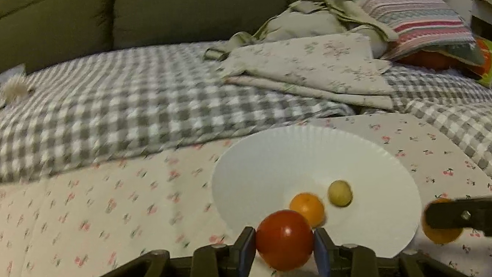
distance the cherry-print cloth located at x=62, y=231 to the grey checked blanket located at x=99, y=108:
19.7 centimetres
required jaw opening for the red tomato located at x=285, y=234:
3.0 centimetres
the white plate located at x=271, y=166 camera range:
31.6 centimetres
